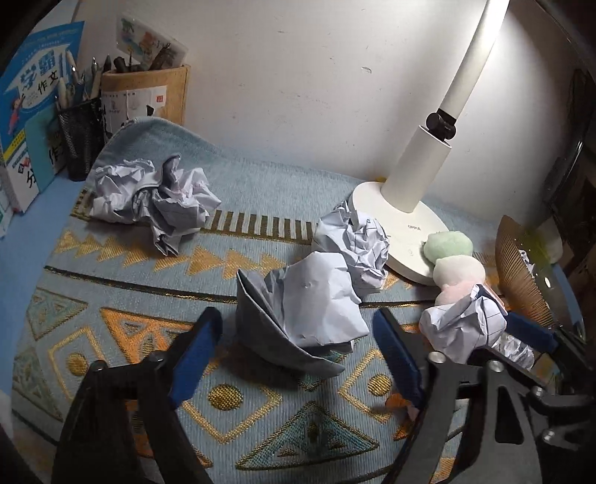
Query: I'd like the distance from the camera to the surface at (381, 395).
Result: 12.3cm
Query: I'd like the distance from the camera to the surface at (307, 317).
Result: 9.1cm
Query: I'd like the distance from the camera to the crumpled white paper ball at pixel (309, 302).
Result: 9.3cm
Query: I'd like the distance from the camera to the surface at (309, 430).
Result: 10.0cm
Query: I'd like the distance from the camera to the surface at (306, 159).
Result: 27.5cm
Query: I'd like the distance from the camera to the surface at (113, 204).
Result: 12.7cm
